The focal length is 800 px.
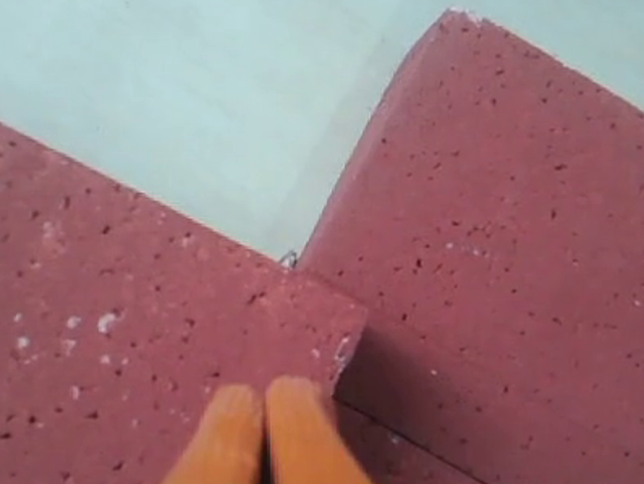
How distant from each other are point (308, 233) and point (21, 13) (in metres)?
0.122

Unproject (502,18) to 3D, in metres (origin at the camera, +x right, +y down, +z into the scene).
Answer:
(0.065, -0.081, 0.294)

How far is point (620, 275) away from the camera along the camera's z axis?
239mm

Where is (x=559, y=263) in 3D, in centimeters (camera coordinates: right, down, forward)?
(6.8, 0.6, 23.6)

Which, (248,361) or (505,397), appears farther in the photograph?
(505,397)

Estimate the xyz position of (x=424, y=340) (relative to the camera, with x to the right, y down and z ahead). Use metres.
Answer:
(0.029, 0.028, 0.228)

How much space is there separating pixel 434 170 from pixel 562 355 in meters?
0.064

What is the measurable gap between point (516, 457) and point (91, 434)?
12.4 cm

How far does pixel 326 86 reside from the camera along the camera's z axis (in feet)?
0.919

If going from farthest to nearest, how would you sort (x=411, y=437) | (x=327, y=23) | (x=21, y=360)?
(x=327, y=23)
(x=411, y=437)
(x=21, y=360)

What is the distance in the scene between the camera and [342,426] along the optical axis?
22.2cm

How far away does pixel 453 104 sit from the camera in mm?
235

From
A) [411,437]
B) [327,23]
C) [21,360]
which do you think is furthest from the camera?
[327,23]

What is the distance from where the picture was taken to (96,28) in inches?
10.51

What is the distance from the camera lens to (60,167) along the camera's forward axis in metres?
0.164

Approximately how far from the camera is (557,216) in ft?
0.777

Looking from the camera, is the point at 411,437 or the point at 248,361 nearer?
the point at 248,361

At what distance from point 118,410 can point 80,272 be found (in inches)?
1.17

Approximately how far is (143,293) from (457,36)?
0.127 metres

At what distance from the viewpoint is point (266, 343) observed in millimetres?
169

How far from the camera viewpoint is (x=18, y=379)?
0.160 m

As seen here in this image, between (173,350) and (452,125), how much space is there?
112 millimetres

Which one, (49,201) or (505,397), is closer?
(49,201)
